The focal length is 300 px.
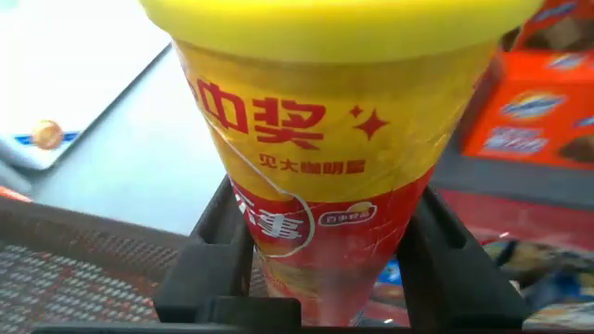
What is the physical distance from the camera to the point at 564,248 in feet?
0.908

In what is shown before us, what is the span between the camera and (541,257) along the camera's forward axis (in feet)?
0.935

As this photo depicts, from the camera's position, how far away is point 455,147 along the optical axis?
31.4 cm

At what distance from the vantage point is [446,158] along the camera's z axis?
0.306 metres
